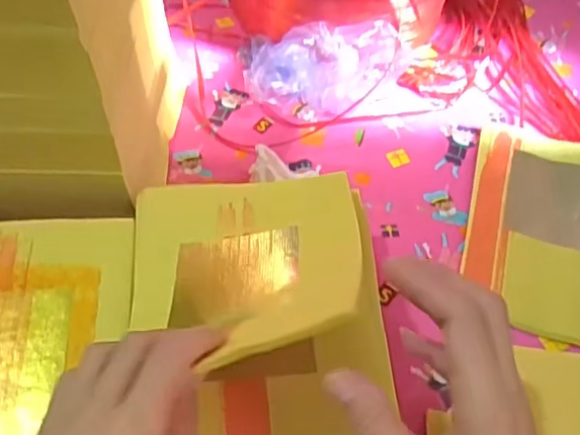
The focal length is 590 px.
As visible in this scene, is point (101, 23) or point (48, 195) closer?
point (101, 23)

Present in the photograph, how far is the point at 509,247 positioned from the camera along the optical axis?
53.8 centimetres

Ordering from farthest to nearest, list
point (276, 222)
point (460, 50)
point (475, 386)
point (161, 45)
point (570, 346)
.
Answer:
point (460, 50)
point (161, 45)
point (570, 346)
point (276, 222)
point (475, 386)

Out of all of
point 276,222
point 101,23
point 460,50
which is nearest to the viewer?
point 101,23

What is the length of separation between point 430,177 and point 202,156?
0.231 metres

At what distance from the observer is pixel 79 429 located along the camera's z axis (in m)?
0.258

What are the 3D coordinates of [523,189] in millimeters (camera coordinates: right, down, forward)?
(232, -28, 587)

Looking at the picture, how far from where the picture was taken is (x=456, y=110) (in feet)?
2.155

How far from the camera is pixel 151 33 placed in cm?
56.1

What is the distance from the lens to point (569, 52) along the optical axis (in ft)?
2.414

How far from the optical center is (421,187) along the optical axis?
0.590 metres

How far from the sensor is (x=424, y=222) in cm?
56.5

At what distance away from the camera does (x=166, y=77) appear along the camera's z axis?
0.599 m

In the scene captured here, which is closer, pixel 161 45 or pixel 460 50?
pixel 161 45

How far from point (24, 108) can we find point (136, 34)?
12.9 centimetres

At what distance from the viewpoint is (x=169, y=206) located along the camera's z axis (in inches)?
18.13

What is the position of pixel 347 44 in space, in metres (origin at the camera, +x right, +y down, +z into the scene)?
(0.062, -0.185, 0.630)

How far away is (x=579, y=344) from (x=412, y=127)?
0.272 metres

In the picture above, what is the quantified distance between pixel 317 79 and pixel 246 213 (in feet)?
0.782

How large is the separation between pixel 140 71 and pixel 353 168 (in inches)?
8.92

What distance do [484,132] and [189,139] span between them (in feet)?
1.026

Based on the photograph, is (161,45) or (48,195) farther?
(161,45)

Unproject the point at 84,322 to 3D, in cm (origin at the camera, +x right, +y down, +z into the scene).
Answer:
(-14.0, 7.1, 40.2)
